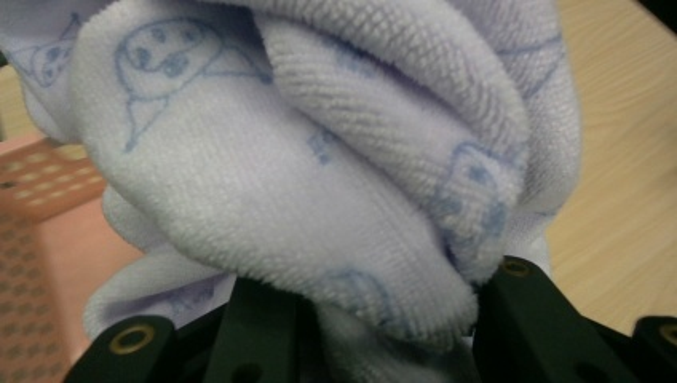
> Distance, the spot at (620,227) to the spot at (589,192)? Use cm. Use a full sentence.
The 3D distance between the spot at (620,227) and the spot at (589,192) comes to 4.5 centimetres.
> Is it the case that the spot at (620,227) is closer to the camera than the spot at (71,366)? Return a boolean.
false
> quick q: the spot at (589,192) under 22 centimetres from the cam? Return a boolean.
false
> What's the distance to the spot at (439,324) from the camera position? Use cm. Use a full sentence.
The range from the camera to the spot at (439,324) is 6.5 centimetres.
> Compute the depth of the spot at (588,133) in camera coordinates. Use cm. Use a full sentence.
The spot at (588,133) is at a depth of 40.7 centimetres.
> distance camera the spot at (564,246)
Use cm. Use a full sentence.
Relative to the camera, the spot at (564,246) sits at a depth of 34.8 centimetres.
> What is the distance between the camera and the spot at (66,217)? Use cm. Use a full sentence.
Seen from the camera, the spot at (66,217) lies at a depth of 30.8 centimetres.
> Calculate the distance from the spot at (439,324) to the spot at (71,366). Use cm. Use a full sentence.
In the real scene, the spot at (439,324) and the spot at (71,366) are separated by 32.1 centimetres, point to point.
